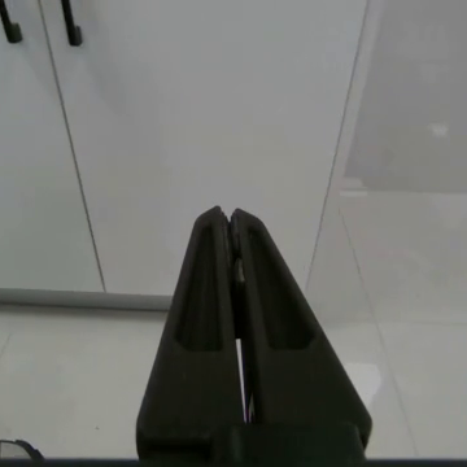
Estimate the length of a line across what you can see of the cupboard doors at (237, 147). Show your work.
True size ~ 38.2 cm
Edges: (74, 147), (334, 147)
Size in the image = 334 - 74 = 260 px
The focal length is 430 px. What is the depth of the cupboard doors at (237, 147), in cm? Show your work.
Distance from the camera = focal length * true size / size in the image = 430 * 38.2 / 260 = 63.2 cm
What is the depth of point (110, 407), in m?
0.770
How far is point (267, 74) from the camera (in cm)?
55.2
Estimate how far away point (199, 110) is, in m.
0.590
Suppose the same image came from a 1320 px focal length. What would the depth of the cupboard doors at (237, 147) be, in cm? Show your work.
Distance from the camera = focal length * true size / size in the image = 1320 * 38.2 / 260 = 193.9 cm
